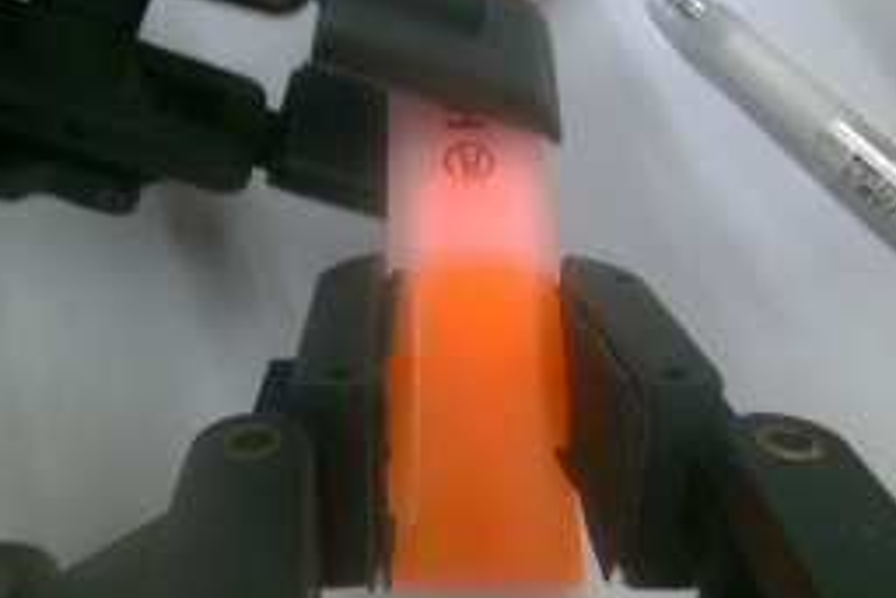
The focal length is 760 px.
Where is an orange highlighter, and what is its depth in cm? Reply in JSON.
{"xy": [484, 512], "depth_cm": 7.6}
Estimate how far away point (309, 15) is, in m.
0.197
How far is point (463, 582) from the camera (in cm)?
7.6
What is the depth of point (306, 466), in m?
0.065
